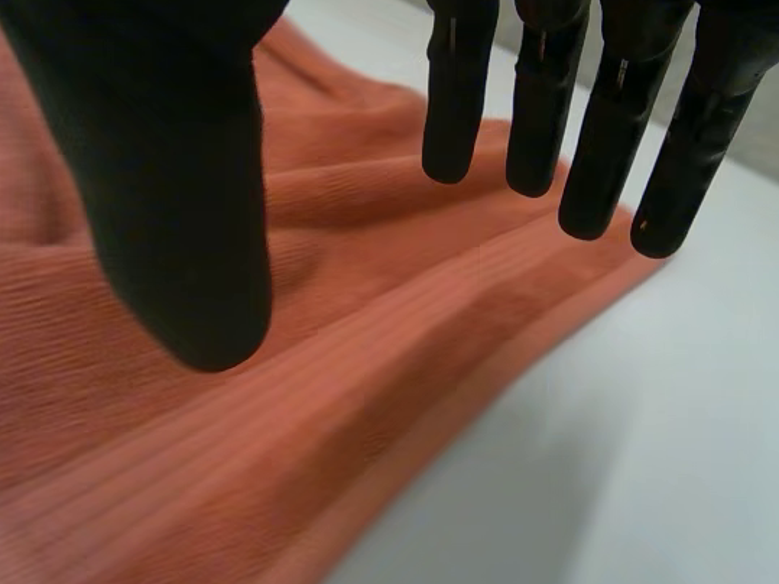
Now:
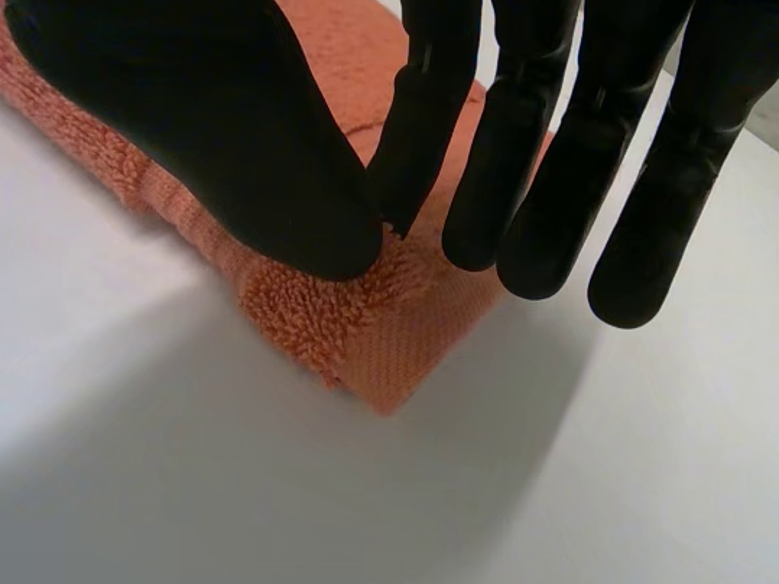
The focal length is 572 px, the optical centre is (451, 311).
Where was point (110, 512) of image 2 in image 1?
out of view
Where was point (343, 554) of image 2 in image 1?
out of view
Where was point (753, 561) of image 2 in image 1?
out of view
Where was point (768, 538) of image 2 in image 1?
out of view
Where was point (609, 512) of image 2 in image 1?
out of view
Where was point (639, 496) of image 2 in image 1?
out of view
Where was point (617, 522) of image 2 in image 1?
out of view
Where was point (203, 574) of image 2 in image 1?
out of view
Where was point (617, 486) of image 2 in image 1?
out of view
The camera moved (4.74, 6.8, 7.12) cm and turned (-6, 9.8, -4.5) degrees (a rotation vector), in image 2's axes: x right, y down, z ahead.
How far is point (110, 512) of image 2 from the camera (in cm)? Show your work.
Match in image 1: out of view, so can't triangulate
Estimated depth: about 11.0 cm
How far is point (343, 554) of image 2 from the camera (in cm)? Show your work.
Match in image 1: out of view, so can't triangulate
Estimated depth: about 12.5 cm
